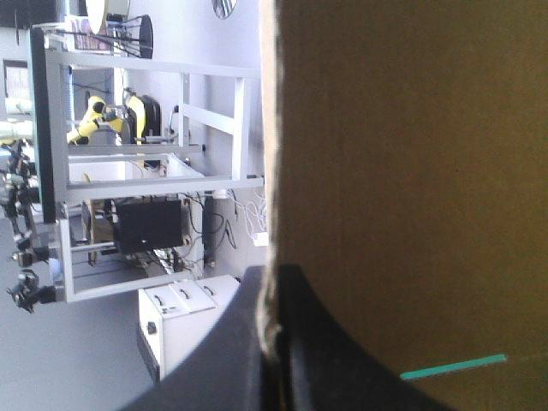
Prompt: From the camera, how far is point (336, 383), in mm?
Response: 65 millimetres

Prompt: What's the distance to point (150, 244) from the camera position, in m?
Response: 3.484 metres

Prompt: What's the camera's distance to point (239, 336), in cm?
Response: 8.1 centimetres

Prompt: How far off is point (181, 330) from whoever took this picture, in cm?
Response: 227.2 centimetres

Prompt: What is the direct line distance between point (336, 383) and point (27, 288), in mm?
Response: 3836 millimetres

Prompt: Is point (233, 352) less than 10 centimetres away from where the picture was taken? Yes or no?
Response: yes

